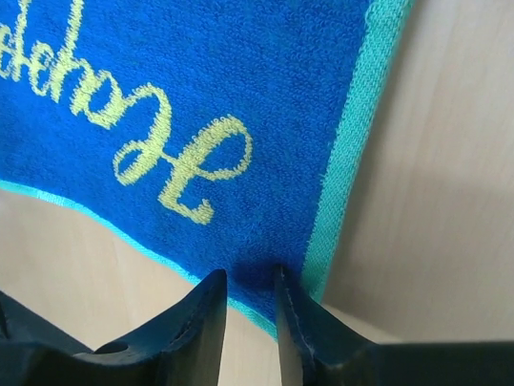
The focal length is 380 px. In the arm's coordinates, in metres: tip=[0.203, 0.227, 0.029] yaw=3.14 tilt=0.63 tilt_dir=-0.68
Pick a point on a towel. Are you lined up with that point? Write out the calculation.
Towel: pixel (199, 122)
Going straight down, the gripper lands at: (251, 277)
Error right in the picture ≈ -0.017 m
Error up in the picture ≈ 0.059 m
Picture right, in the arm's axes = (cos(yaw), sin(yaw)) = (cos(3.14), sin(3.14)) = (-1.000, 0.002)
Picture up, in the arm's axes = (-sin(yaw), cos(yaw)) = (-0.002, -1.000)
Move = error right × picture right + error up × picture up = -0.017 × (-1.000, 0.002) + 0.059 × (-0.002, -1.000) = (0.017, -0.059) m
New position = tip + move = (0.203, 0.227) + (0.017, -0.059) = (0.220, 0.168) m
Length of the move = √(0.017² + (-0.059)²) = 0.061 m
Lined up (within 0.02 m)? 0.061 ≥ 0.02, so no
